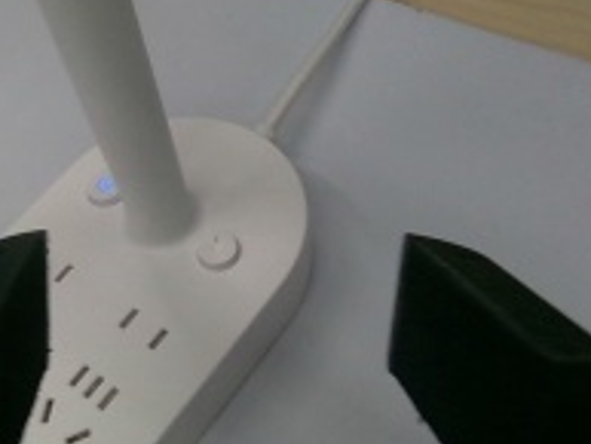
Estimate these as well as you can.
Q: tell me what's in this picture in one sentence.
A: a white power strip with a post rising from it and two round buttons sits on a pale surface, with dark gripper fingers at the left and right edges.
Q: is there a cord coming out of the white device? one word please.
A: yes
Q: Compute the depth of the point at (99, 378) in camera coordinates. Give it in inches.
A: The camera is 7.9 inches from the point at (99, 378).
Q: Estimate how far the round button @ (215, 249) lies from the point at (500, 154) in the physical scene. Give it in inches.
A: Around 4.9 inches.
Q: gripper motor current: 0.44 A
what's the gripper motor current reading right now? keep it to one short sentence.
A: the gripper motor current is 0.44 A.
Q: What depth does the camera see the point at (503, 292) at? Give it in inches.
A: Roughly 3.5 inches.
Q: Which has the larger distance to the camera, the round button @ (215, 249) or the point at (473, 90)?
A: Probably the point at (473, 90).
